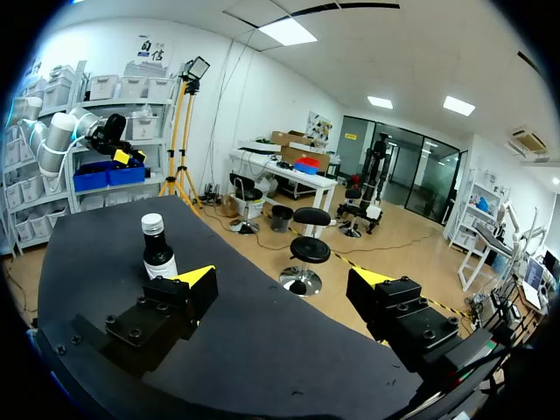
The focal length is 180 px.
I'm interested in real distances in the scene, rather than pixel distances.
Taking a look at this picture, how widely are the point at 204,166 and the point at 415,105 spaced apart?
4.06m

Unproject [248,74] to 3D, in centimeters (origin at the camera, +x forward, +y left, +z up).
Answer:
(228.3, 56.8, 213.4)

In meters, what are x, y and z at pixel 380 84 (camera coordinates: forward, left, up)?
(2.408, -1.706, 2.266)

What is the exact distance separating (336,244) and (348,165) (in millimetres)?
3621

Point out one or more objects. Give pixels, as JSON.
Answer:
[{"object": "yellow tripod lamp stand", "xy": [182, 141]}]

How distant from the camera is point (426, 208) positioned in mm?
3885

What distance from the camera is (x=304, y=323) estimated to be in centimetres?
34.1

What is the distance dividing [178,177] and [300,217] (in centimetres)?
172.7

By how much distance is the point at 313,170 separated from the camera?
80.01 inches

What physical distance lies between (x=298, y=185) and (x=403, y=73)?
2.67 meters

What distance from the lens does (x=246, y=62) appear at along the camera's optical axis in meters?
2.13

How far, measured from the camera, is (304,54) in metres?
2.16

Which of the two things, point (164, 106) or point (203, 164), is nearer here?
point (164, 106)

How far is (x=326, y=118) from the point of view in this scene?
4.24 metres

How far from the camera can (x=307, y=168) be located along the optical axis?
2025 millimetres

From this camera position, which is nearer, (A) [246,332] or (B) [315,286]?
(A) [246,332]

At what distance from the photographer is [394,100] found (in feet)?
9.27

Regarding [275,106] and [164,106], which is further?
[275,106]
